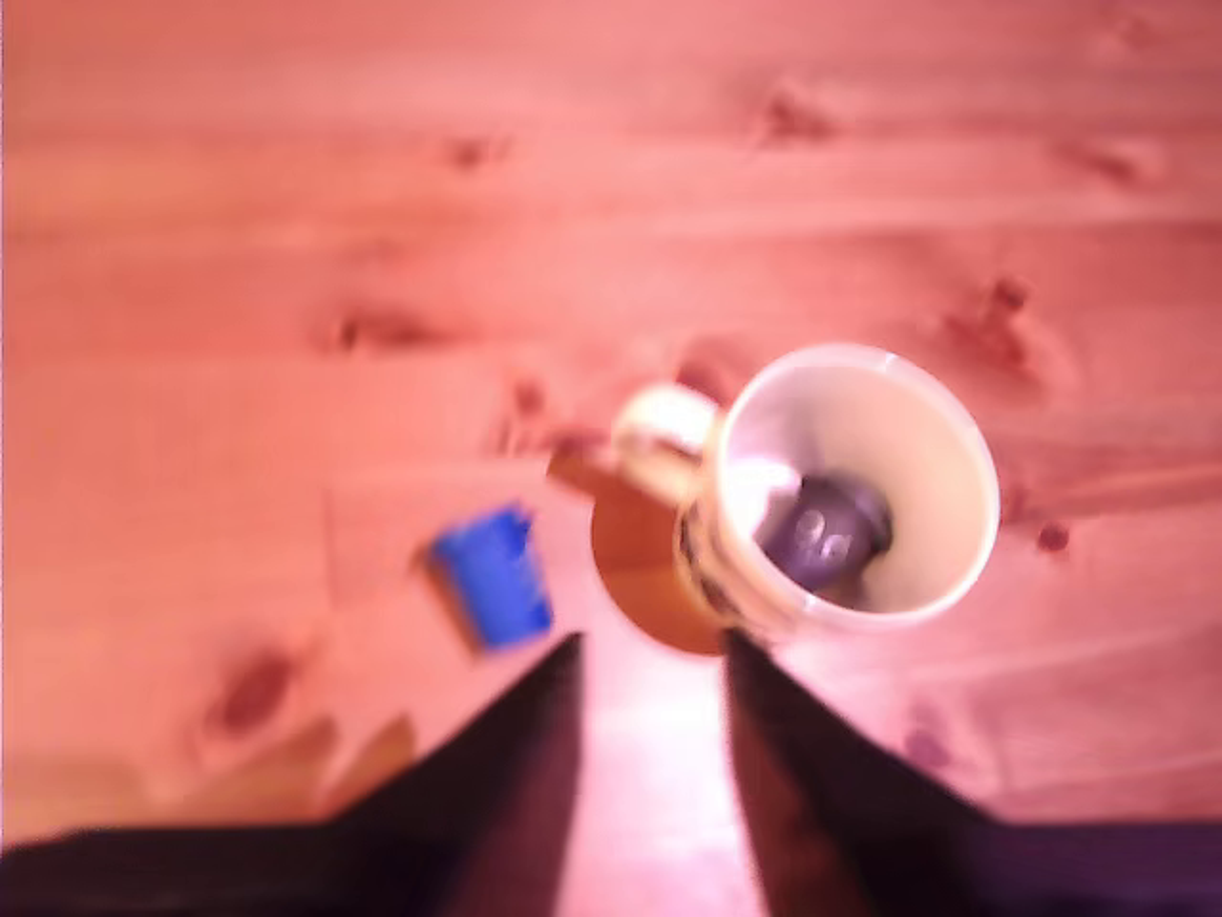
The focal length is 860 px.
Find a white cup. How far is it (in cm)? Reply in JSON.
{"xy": [854, 409], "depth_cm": 28.0}
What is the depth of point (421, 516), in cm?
30.0
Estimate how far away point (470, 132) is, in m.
0.365
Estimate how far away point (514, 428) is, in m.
0.319
